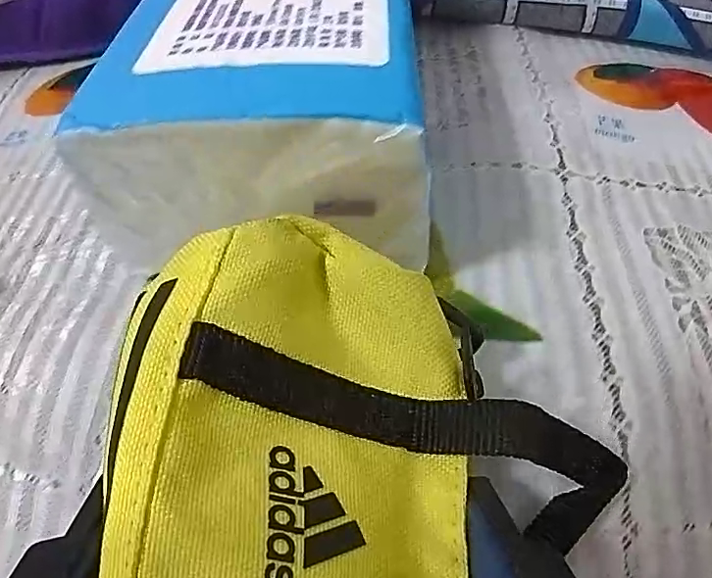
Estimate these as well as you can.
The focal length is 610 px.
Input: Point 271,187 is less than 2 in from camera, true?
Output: no
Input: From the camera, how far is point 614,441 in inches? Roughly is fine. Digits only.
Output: 5
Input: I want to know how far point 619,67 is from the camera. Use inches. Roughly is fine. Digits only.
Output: 10
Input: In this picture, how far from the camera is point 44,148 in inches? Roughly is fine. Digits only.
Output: 9
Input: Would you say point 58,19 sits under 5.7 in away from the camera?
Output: no
